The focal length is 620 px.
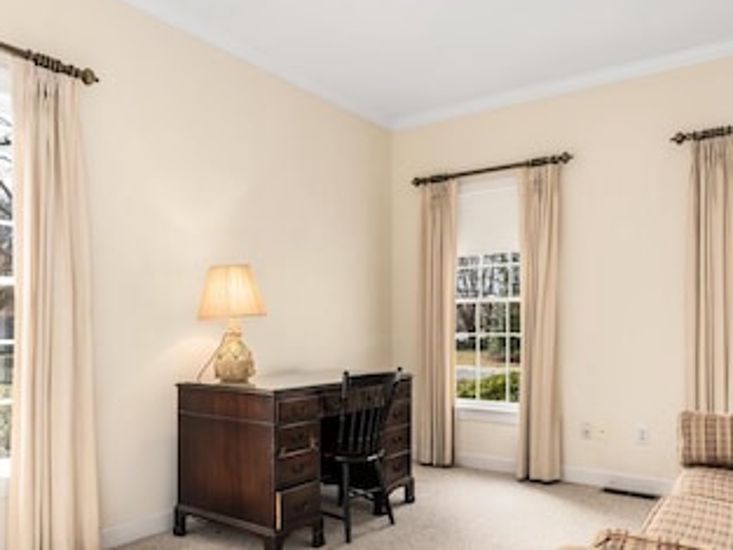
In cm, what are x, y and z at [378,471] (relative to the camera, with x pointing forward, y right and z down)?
(356, 7, 116)

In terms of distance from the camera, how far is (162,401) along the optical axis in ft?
11.3

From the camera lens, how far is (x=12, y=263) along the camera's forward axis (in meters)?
2.89

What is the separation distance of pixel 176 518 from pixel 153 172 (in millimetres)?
1928

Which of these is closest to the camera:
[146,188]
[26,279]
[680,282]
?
[26,279]

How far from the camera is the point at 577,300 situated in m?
4.51

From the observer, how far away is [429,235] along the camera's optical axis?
514cm

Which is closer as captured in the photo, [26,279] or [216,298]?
[26,279]

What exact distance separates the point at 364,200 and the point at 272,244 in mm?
1189

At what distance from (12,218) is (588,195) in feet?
12.0

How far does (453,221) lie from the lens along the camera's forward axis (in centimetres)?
508

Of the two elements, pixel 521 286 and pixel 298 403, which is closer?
pixel 298 403

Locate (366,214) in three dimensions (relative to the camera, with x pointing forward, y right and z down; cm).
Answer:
(522, 0, -48)

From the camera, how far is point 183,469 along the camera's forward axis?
3.40 m

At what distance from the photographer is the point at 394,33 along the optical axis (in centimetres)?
397

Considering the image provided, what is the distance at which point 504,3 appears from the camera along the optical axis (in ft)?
11.8

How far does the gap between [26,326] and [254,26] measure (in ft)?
7.28

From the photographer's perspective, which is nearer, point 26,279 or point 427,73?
point 26,279

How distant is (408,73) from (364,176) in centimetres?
96

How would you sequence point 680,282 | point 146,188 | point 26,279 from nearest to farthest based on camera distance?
point 26,279 < point 146,188 < point 680,282

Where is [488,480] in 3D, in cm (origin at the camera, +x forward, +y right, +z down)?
(449, 90, 154)

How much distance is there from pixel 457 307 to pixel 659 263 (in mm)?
1566

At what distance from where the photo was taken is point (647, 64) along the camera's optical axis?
4.35 metres
